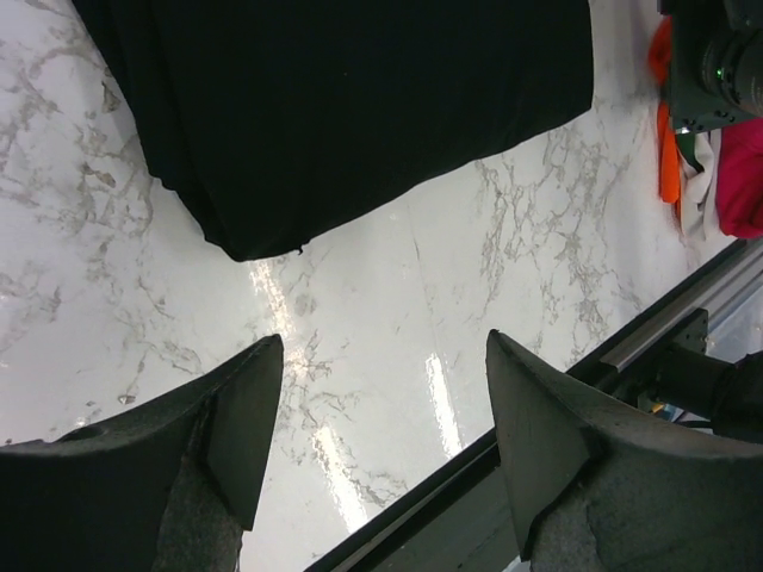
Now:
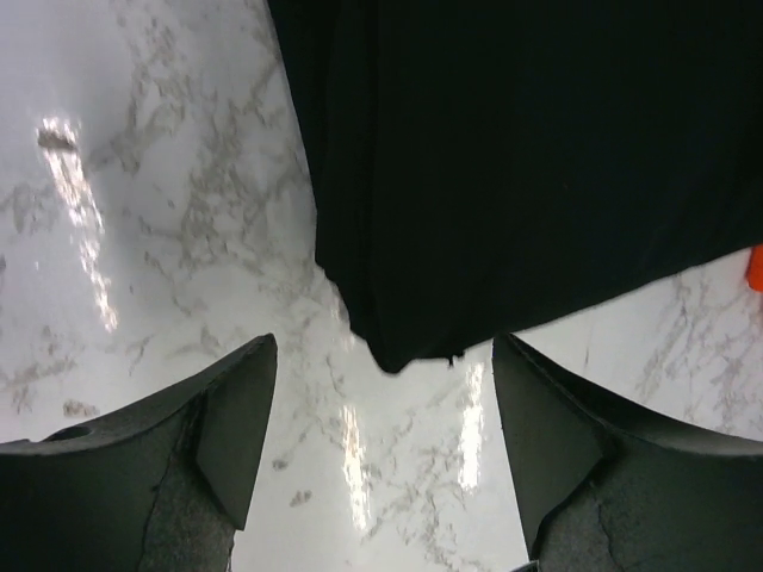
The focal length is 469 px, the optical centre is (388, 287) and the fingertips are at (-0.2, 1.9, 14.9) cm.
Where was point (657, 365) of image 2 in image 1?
[494, 248]
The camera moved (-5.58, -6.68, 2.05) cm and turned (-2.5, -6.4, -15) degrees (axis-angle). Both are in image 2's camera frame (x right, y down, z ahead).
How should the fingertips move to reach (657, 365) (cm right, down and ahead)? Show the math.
Match in image 1: (494, 248)
Lens distortion: small
With the camera's turn undone = (494, 248) rotated by (2.5, 6.4, 15) degrees = (560, 263)
Parallax in y = 263 - 365 = -102 px
Pixels from centre = 263 - 287 = -24 px
Depth = (focal length · move down - pixels from centre · move ahead) / parallax = (469 · (-6.68) - (-24) · 2.05) / (-102) = (-3132.92 - (-49.2)) / (-102) = -3083.72 / (-102) = 30.2 cm
Right of the camera ≈ 17.5 cm
Down from the camera ≈ 5.1 cm
Offset = (right, down, depth) - fingertips = (17.5, 5.1, 30.2) - (-0.2, 1.9, 14.9) = (17.7, 3.2, 15.3) cm
Would closing now pinch that exact spot? no
